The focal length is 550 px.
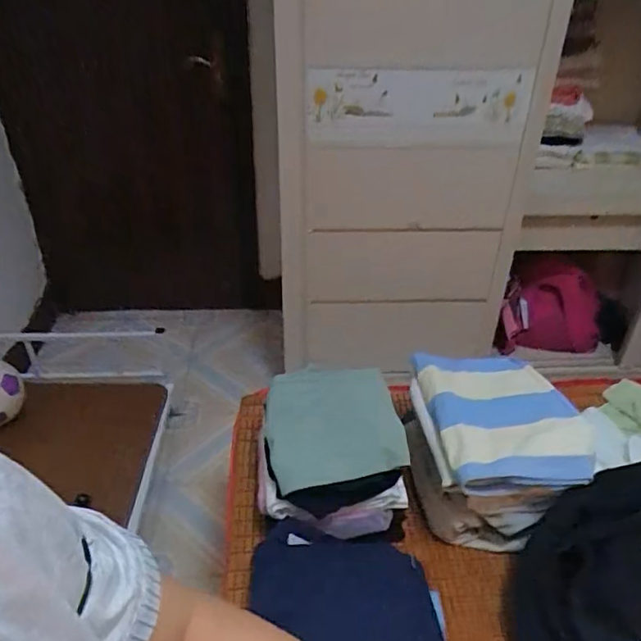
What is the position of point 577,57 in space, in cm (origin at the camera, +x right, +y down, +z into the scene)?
(83.7, -85.5, 180.1)

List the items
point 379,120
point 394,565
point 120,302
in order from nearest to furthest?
point 394,565 < point 379,120 < point 120,302

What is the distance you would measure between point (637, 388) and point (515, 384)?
0.455 metres

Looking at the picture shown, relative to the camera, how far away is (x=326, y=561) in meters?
0.876

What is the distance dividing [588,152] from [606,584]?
1.726 m

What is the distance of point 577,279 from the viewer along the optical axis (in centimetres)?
206.6

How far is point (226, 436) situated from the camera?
6.219ft

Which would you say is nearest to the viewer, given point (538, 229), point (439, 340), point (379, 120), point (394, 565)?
point (394, 565)

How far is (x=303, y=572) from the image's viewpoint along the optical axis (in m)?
0.874

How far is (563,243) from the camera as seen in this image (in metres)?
1.905

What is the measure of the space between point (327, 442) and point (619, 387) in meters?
0.810

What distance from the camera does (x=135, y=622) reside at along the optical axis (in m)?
0.297

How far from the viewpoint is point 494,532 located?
3.160 feet

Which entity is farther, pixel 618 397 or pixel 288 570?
pixel 618 397

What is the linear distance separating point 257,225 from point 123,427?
0.834 m

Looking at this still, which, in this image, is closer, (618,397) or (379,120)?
(618,397)

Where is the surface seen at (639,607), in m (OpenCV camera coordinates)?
(0.449, 0.404, 0.777)

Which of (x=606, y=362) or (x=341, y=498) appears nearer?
(x=341, y=498)

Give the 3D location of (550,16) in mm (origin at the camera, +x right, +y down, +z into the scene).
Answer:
(591, -781, 1423)

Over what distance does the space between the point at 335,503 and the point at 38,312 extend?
5.579 ft

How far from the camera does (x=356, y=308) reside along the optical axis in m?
1.876

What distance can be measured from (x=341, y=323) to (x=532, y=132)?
0.858 meters

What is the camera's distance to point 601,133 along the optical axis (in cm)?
208.0
